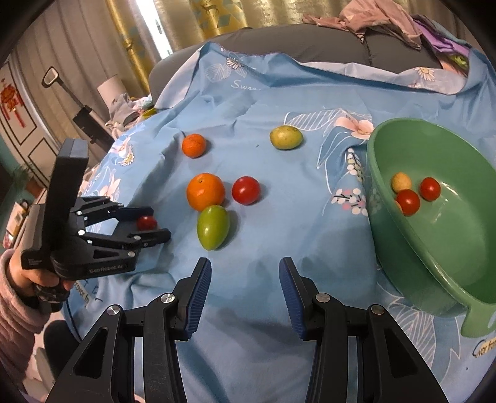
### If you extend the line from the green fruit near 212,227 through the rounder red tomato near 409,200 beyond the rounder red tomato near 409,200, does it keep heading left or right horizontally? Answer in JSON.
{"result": "right"}

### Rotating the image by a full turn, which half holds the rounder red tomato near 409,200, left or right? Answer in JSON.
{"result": "right"}

